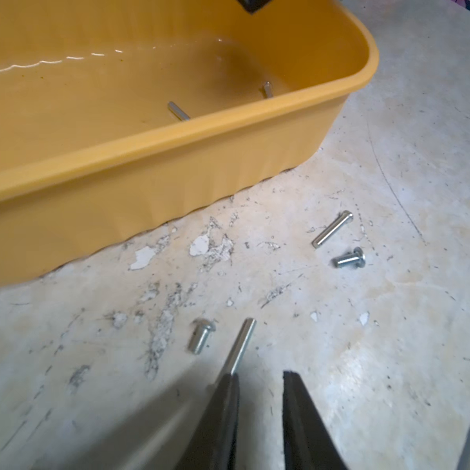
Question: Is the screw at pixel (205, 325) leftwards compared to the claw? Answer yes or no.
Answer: Yes

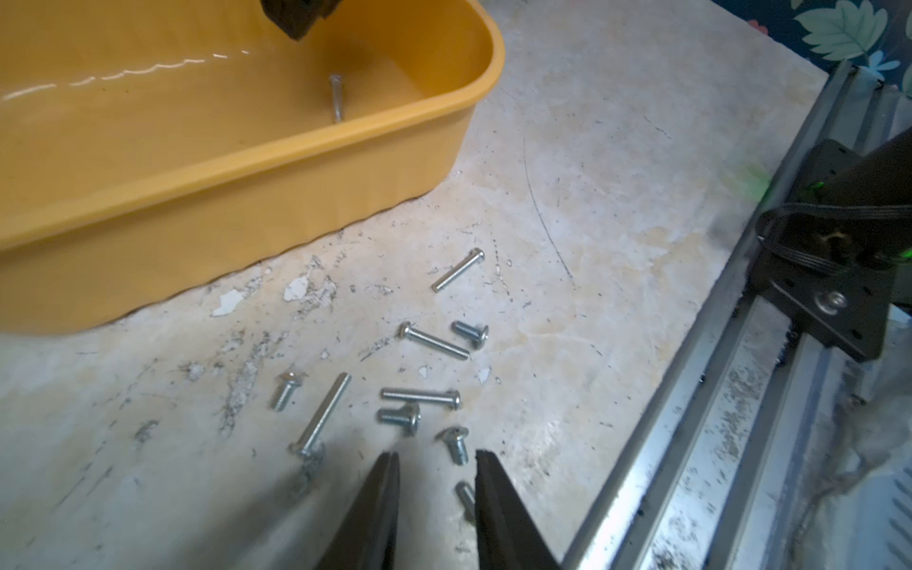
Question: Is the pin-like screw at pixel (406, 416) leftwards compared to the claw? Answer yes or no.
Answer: Yes

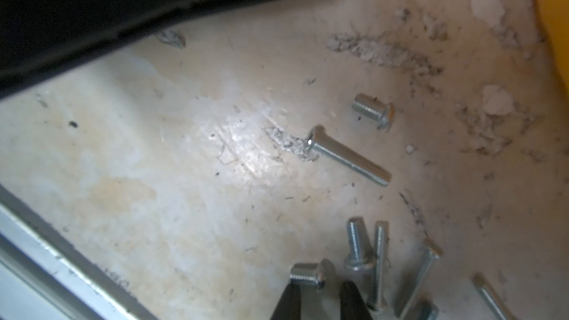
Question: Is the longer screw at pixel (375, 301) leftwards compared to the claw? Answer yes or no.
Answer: No

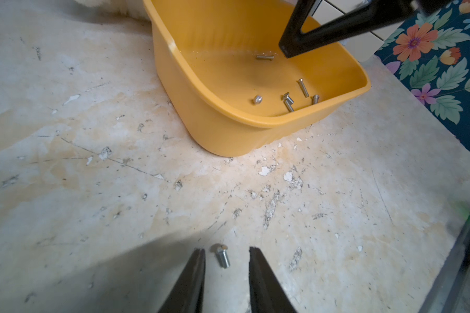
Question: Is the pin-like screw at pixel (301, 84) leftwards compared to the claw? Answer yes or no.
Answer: No

